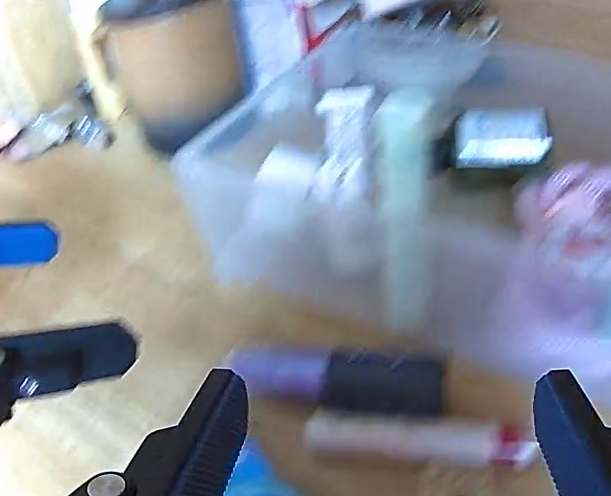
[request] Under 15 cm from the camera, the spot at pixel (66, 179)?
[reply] no
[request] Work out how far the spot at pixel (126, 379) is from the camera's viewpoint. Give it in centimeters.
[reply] 23.6 cm
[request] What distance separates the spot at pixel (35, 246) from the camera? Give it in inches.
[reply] 8.2 in
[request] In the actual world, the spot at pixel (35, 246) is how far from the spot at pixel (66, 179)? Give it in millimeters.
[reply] 188 mm
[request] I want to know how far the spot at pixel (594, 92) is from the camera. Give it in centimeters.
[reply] 24.6 cm
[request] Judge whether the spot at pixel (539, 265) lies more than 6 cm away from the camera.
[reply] yes
